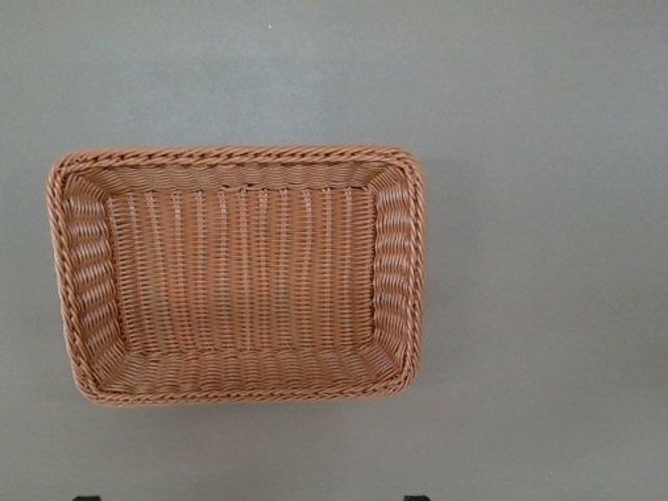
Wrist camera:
Estimate the brown basket's real width, not how big it looks in the image.
238mm
How much does the brown basket measure along its longest side?
338mm
